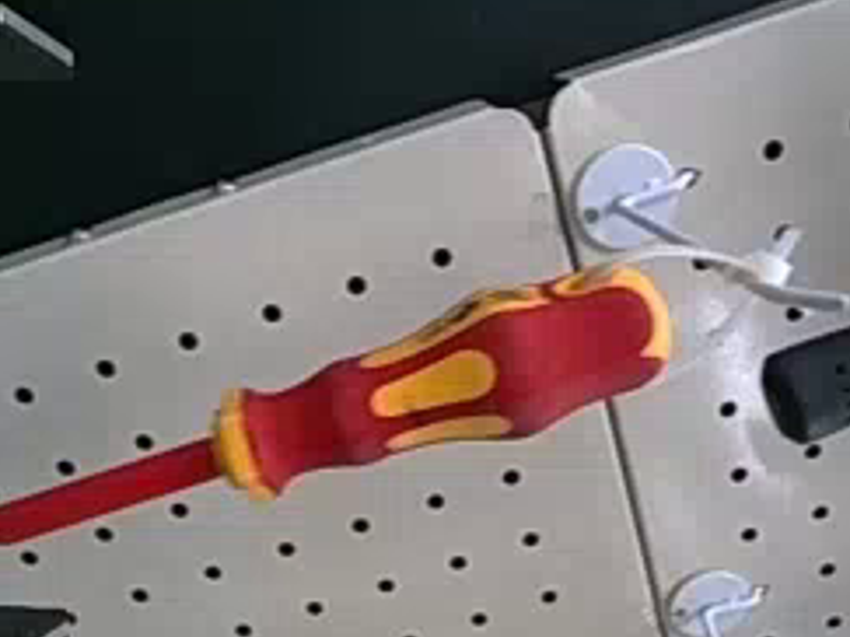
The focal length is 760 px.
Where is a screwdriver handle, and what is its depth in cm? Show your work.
Location: (536, 351)
Endpoints: (214, 435), (669, 323)
Size in the image = √((669 − 214)² + (435 − 323)²) = 469 px
Physical size ≈ 9.9 cm
Depth = focal length × physical size ÷ size in the image = 760 × 9.9 ÷ 469 = 16.0 cm
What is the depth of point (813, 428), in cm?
18.8
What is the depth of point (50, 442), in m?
0.259
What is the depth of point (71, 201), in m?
0.249
